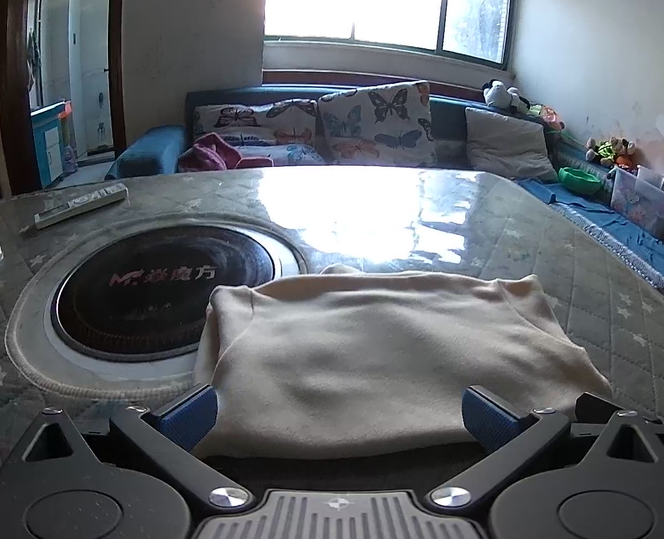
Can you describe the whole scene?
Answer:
A folded cream cloth item lies on a table with a shiny, quilted-looking cover, next to a round black hob and a white remote. Behind the table is a blue sofa with butterfly-patterned cushions under a bright window, and an open doorway is on the left. Soft toys, a green bowl and a plastic bin are on the right, and the dark jaws of a gripper are at the bottom of the view.
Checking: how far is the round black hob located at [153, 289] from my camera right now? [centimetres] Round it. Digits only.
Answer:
33
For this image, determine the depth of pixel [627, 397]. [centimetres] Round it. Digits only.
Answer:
23
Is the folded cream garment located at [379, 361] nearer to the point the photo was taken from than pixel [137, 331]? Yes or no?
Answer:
yes
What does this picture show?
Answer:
A gripper is in front of a folded cream garment on a covered table, with a round black hob beside it and a sofa in the background.
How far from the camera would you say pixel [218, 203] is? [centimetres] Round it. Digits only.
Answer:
50
